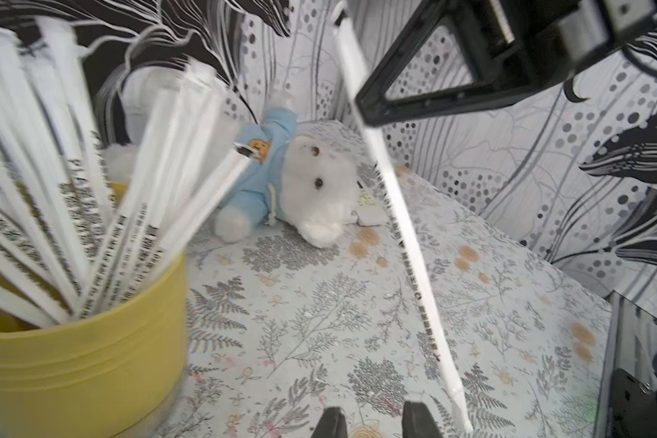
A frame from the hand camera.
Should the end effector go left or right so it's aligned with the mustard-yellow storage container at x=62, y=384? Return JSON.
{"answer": "left"}
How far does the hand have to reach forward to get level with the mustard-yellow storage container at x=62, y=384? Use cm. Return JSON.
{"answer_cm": 4.9}
